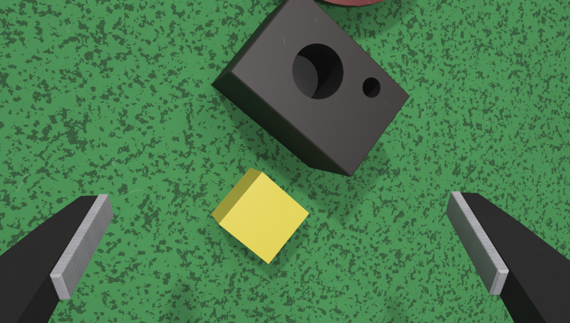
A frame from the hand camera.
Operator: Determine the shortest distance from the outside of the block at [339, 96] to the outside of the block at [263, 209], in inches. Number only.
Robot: 0.7
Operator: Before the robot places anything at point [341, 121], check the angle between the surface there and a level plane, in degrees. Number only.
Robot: 0
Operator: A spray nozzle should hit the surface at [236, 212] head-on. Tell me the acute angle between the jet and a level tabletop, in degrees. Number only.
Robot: 90
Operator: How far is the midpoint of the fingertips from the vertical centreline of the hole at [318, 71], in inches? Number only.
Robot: 1.9
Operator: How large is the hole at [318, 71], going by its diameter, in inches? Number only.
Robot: 0.8
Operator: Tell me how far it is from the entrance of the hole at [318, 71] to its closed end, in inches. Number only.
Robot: 1.0
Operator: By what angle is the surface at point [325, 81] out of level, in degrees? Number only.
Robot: 90
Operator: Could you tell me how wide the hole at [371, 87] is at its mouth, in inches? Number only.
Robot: 0.3
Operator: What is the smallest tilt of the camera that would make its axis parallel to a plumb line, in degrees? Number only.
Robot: 18
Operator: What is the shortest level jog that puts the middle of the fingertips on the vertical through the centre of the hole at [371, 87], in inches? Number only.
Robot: 2.4
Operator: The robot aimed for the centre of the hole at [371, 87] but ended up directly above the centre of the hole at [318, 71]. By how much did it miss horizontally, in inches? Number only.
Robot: 0.9
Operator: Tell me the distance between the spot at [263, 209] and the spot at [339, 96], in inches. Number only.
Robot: 2.2
